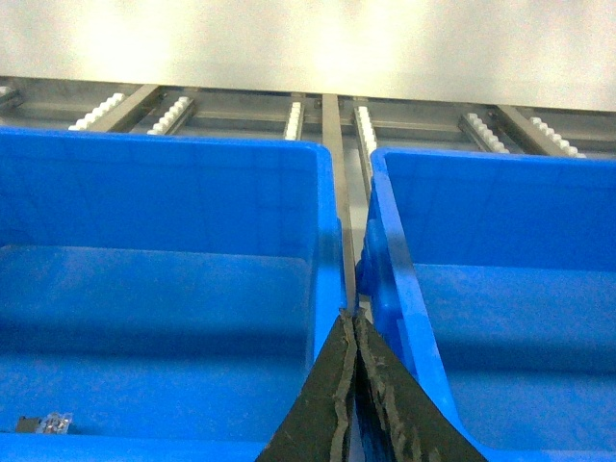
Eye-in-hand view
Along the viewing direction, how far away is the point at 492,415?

About 14.2 in

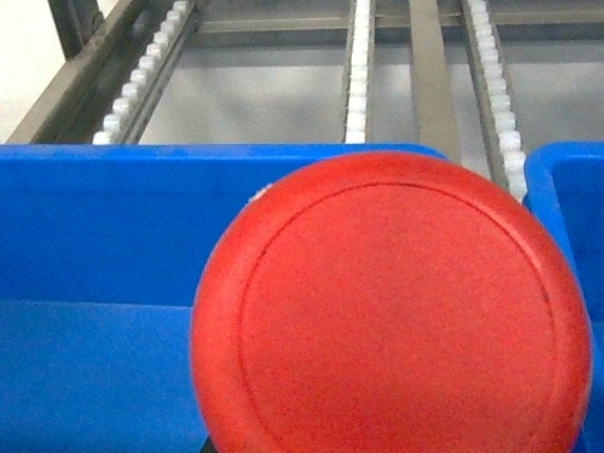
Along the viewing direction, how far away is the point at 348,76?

About 30.6 in

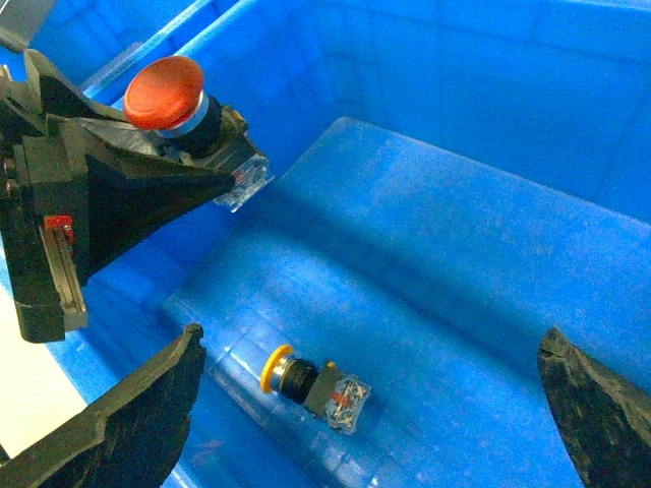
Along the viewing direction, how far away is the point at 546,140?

About 12.1 in

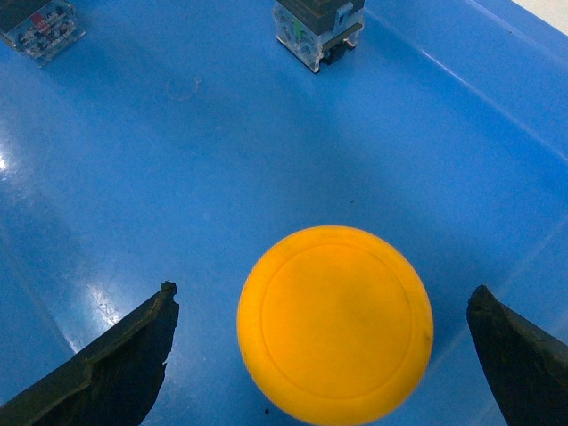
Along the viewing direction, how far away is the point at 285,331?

About 2.6 in

